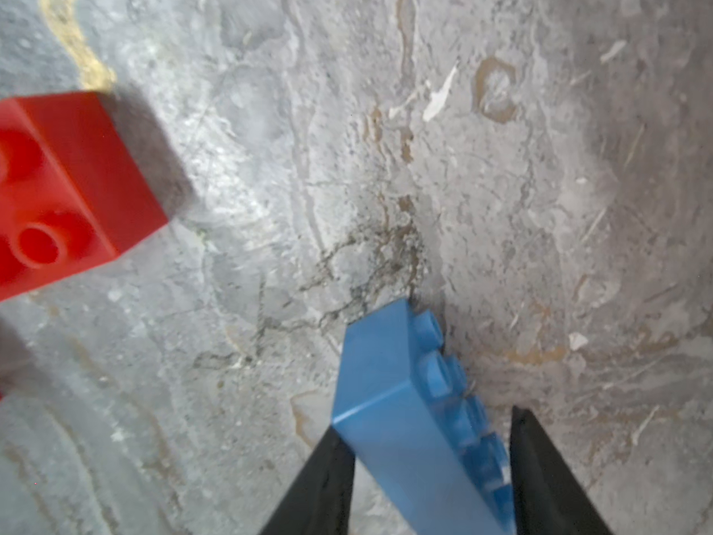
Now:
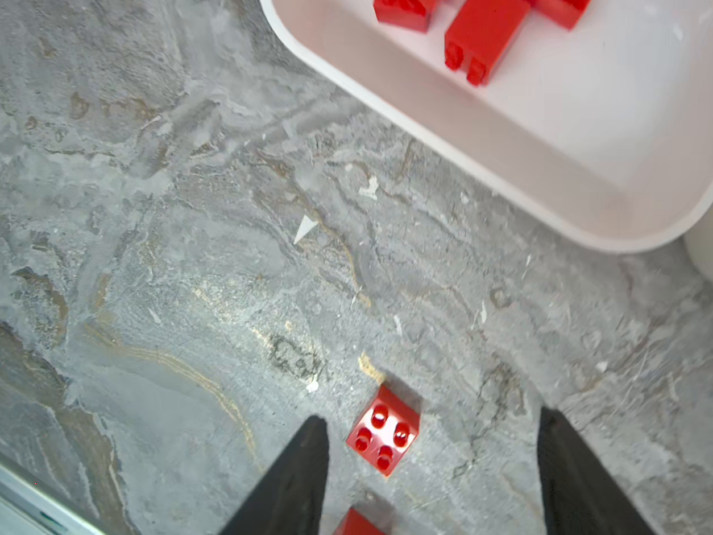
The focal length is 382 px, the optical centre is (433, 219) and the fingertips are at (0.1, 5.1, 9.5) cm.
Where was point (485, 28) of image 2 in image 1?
out of view
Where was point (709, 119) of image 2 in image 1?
out of view
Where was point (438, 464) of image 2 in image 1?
[169, 330]
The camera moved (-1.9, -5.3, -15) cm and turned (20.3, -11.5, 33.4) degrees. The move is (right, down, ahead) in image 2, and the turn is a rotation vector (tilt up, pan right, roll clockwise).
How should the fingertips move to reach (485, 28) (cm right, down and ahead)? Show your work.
Same point in image 1: out of view, so can't triangulate
Depth by eye ~ 21.6 cm
Right of the camera ~ 3.0 cm
Down from the camera ~ -10.0 cm
From the fingertips = (right, down, depth) - fingertips = (3.0, -10.0, 21.6) - (0.1, 5.1, 9.5) = (2.9, -15.1, 12.1) cm
Between the fingers? no
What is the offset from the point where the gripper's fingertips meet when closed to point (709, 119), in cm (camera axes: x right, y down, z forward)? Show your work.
Same point in image 1: out of view, so can't triangulate
Depth by eye ~ 20.5 cm
Right of the camera ~ 14.9 cm
Down from the camera ~ -5.0 cm
From the fingertips = (right, down, depth) - fingertips = (14.9, -5.0, 20.5) - (0.1, 5.1, 9.5) = (14.8, -10.1, 11.0) cm
Between the fingers? no
